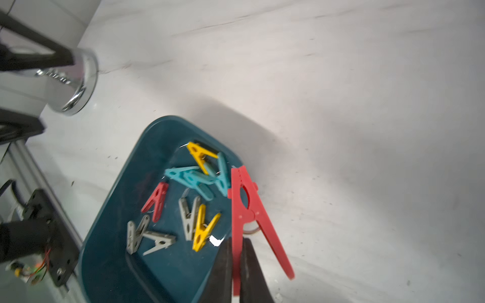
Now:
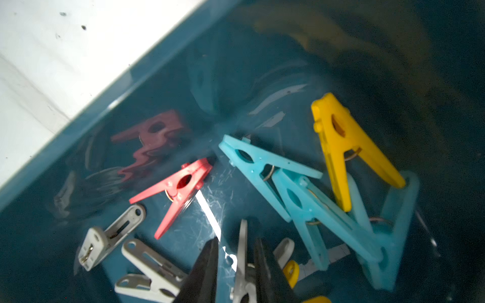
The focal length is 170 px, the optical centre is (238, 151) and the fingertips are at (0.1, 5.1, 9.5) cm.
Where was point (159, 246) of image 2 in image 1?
[157, 228]
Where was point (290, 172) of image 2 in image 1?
[187, 170]
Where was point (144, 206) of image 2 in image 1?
[149, 213]
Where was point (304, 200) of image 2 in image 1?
[192, 177]
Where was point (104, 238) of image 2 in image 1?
[135, 233]
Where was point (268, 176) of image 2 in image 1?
[181, 176]
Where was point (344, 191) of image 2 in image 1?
[204, 168]
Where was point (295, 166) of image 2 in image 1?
[188, 168]
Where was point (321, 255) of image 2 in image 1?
[205, 194]
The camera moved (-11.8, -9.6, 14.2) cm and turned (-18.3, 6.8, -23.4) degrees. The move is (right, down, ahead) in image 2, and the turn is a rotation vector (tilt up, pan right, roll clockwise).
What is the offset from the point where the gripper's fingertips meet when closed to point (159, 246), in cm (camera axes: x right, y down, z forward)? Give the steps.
Same point in image 1: (157, 228)
Lens distortion: small
With the camera's turn undone = (157, 228) rotated by (18.3, -6.8, 23.4) degrees = (123, 132)
Shift in y = 132 − 246 = -114 px
Pixels from centre = 132 − 151 = -19 px
Depth = (focal length × move down − pixels from centre × move ahead) / shift = (170 × (-9.6) − (-19) × 14.2) / (-114) = (-1632 − (-269.8)) / (-114) = -1362.2 / (-114) = 11.9 cm
Right of the camera ≈ -5.5 cm
Down from the camera ≈ 6.2 cm
From the fingertips = (right, down, depth) − fingertips = (-5.5, 6.2, 11.9) − (0.1, 5.1, 9.5) = (-5.6, 1.1, 2.4) cm
Between the fingers? no
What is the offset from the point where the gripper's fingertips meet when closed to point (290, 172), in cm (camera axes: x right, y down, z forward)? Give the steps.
Same point in image 1: (187, 170)
Lens distortion: small
With the camera's turn undone = (187, 170) rotated by (18.3, -6.8, 23.4) degrees = (170, 88)
Shift in x = 170 − 290 = -120 px
Pixels from centre = 170 − 238 = -68 px
Depth = (focal length × move right − pixels from centre × move ahead) / shift = (170 × (-11.8) − (-68) × 14.2) / (-120) = (-2006 − (-965.6)) / (-120) = -1040.4 / (-120) = 8.7 cm
Right of the camera = (x − centre x) × depth / focal length = (290 − 238) × 8.7 / 170 = 2.7 cm
Down from the camera = (y − centre y) × depth / focal length = (172 − 151) × 8.7 / 170 = 1.1 cm
From the fingertips = (right, down, depth) − fingertips = (2.7, 1.1, 8.7) − (0.1, 5.1, 9.5) = (2.6, -4.0, -0.8) cm
Between the fingers? no
